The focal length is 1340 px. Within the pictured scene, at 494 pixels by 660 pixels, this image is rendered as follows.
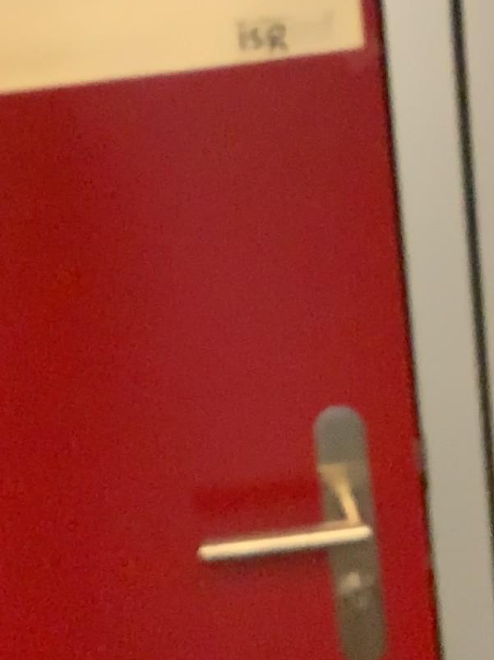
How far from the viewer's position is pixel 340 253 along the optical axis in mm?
1011

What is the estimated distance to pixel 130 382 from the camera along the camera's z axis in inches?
40.5

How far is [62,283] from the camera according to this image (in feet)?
3.28

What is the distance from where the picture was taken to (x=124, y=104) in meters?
0.96

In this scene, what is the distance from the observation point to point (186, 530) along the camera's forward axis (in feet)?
3.53

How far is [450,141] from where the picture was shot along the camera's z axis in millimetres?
985

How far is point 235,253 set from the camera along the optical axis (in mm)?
1005

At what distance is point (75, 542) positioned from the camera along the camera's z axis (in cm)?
107
